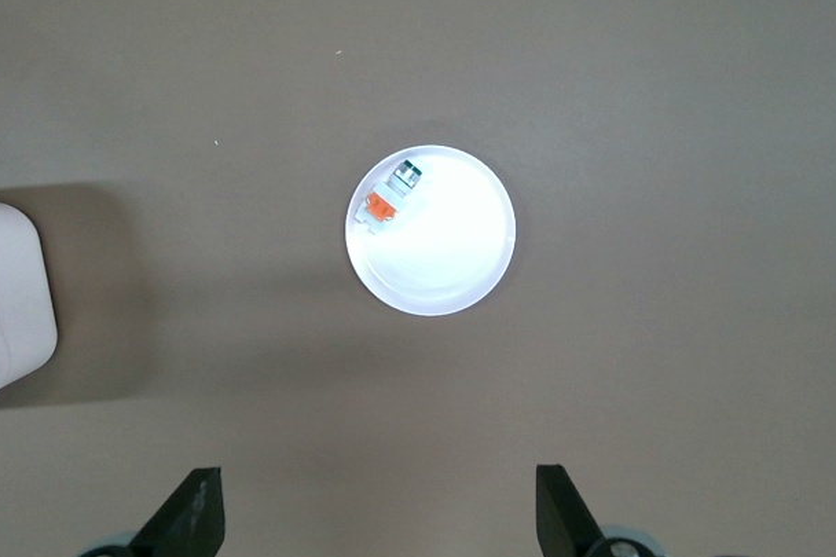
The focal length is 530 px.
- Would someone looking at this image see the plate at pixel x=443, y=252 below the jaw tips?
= no
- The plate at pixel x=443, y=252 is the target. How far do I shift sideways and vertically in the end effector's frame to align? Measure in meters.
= 0.047 right, 0.043 up
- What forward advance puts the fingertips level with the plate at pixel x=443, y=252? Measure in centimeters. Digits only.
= 44.0
